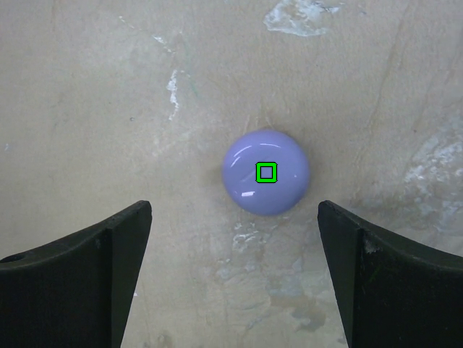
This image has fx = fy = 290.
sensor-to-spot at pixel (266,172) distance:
15.3 centimeters
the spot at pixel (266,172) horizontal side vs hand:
Right
